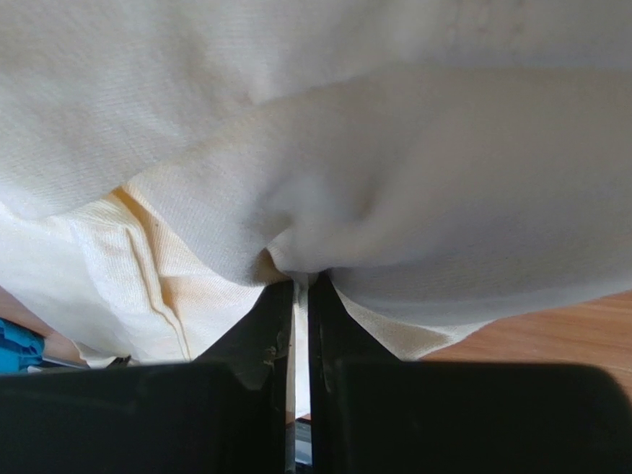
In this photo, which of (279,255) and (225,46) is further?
(279,255)

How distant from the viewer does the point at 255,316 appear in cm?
10.5

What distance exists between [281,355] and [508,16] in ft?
0.223

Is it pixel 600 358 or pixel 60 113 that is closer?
pixel 60 113

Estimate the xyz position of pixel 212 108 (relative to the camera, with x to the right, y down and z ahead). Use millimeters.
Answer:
(-23, -29, 102)

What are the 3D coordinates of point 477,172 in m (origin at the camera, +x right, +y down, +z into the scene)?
(0.034, -0.014, 0.097)

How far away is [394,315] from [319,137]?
0.069 m

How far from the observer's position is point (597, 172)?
0.092 meters

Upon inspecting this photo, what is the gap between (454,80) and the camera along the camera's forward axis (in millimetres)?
86

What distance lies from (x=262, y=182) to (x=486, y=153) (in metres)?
0.052

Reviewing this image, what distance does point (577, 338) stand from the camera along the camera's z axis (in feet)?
0.462

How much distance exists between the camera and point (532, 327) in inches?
5.67

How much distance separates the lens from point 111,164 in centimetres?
12.2

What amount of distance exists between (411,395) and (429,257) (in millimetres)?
91

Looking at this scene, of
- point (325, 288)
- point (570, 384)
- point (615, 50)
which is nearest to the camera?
point (570, 384)

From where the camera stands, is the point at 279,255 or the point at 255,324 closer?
the point at 255,324

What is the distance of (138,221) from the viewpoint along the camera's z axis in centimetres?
15.1

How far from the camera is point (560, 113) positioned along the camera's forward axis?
0.086 metres

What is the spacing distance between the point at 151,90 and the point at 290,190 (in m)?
0.039

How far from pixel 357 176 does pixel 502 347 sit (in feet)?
0.309

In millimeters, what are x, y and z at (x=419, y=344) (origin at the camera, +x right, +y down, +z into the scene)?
(37, 38, 167)

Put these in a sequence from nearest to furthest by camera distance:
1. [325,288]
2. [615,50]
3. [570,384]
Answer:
[570,384]
[615,50]
[325,288]

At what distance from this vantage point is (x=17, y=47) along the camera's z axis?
0.099 meters
